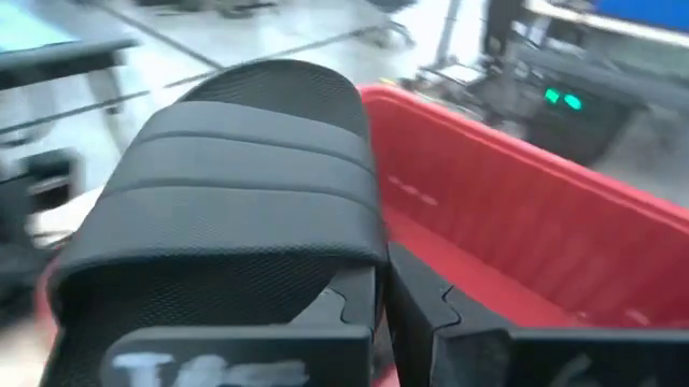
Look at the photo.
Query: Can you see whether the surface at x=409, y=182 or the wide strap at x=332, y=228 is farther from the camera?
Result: the surface at x=409, y=182
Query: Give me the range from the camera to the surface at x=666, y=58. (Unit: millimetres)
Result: roughly 2314 mm
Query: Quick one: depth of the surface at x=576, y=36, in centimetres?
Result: roughly 224 cm
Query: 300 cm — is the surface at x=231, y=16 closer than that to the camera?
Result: no
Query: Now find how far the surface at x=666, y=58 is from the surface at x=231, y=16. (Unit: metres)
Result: roughly 4.15 m
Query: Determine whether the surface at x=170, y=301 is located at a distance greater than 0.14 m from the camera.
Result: no
